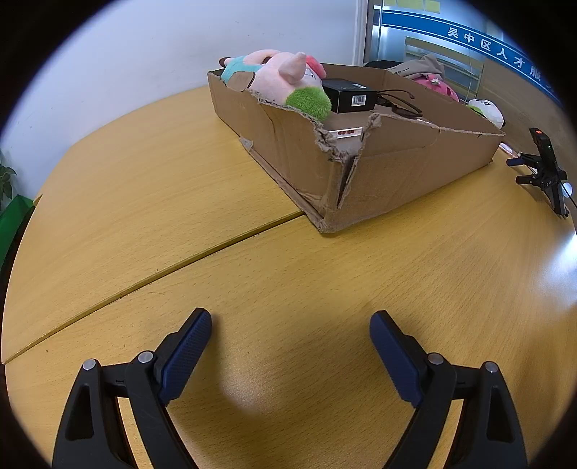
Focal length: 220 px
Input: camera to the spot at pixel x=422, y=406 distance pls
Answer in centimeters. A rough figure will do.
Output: About 4 centimeters.
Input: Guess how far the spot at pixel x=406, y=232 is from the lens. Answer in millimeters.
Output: 157 millimeters from the camera.
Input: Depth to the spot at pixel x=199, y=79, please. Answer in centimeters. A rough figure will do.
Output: I'd say 58 centimeters.
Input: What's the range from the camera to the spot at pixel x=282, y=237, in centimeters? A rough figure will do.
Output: Depth: 15 centimeters.
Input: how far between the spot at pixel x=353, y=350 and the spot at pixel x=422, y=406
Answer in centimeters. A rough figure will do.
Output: About 6 centimeters, straight-line.
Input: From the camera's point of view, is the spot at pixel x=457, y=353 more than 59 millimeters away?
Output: Yes
